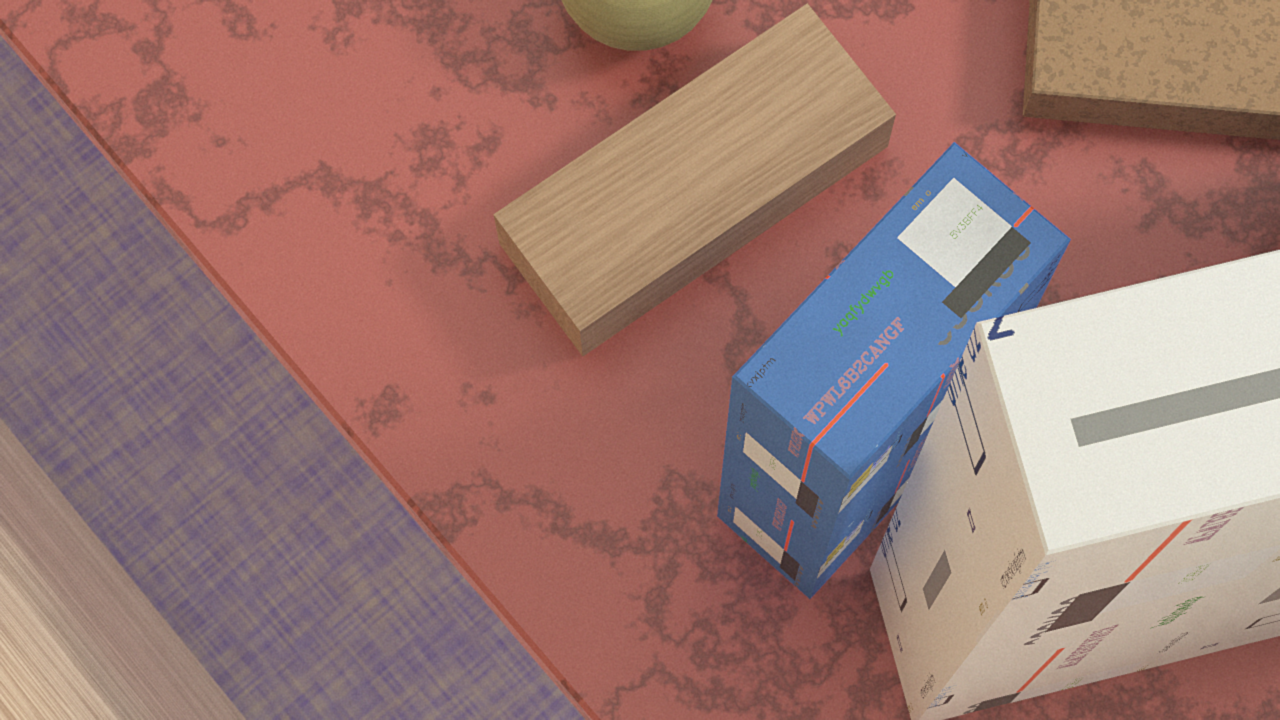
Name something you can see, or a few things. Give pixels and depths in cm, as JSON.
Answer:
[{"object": "box", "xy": [874, 366], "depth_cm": 65.3}]

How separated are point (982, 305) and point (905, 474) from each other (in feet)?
0.40

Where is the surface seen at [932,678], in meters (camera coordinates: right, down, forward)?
(0.088, 0.095, 0.734)

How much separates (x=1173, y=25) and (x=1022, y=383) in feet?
1.13

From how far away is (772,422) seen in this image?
65.9 cm

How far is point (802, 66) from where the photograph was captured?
0.83 metres

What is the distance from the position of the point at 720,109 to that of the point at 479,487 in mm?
151

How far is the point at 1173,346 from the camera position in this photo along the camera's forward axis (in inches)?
21.24

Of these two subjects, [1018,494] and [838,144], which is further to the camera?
[838,144]

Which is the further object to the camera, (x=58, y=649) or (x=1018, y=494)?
(x=58, y=649)

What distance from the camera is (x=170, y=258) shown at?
1600mm

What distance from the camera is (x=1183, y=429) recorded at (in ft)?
1.75

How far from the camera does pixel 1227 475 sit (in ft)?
1.74

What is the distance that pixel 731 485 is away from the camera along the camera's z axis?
2.508ft

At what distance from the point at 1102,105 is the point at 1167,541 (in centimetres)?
32.1

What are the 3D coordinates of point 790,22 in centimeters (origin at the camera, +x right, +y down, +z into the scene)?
(5.1, -11.5, 83.8)

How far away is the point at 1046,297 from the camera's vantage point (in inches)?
33.18
